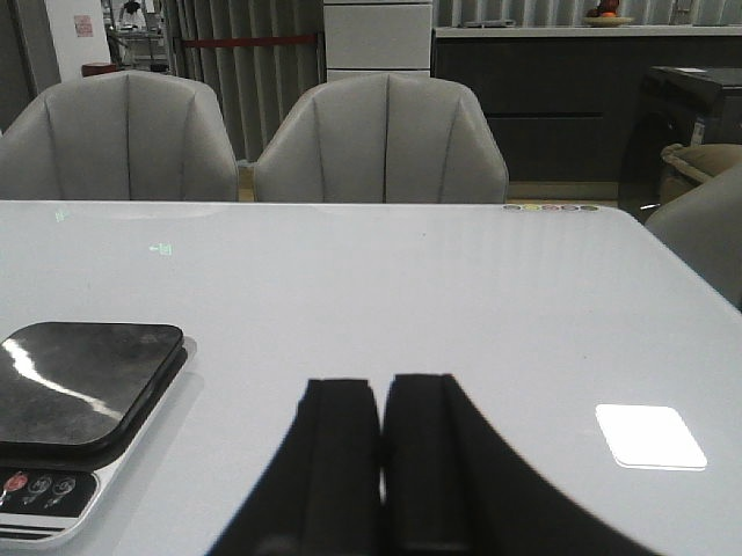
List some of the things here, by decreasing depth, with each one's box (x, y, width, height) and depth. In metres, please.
1. gray armchair: [0, 72, 238, 128]; 1.167 m
2. gray armchair: [254, 73, 254, 130]; 1.149 m
3. gray armchair: [646, 164, 96, 143]; 0.720 m
4. white square: [596, 404, 111, 66]; 0.393 m
5. black kitchen scale: [0, 322, 187, 226]; 0.373 m

